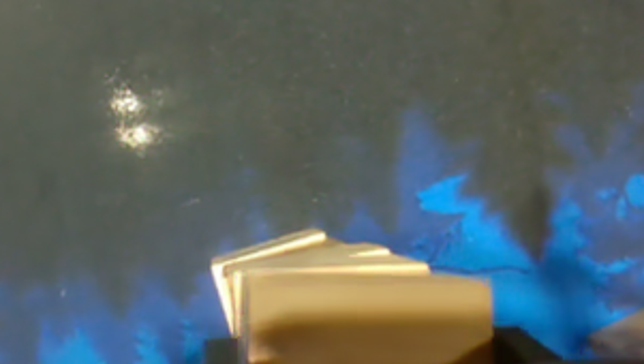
Find the distance between pixel (443, 146) and the camera.
A. 455 millimetres
B. 270 millimetres
Answer: A
Find the distance between pixel (546, 52) and the camera.
A. 211 millimetres
B. 462 millimetres
Answer: B
Find the distance between pixel (210, 116) and the camera.
A. 235 millimetres
B. 440 millimetres
Answer: B
Find the distance between pixel (148, 16) and the camera.
A. 957 millimetres
B. 437 millimetres
C. 199 millimetres
D. 2098 millimetres
Answer: B
Find the distance between pixel (409, 191) and the camera.
A. 453 millimetres
B. 267 millimetres
C. 157 millimetres
D. 767 millimetres
Answer: A
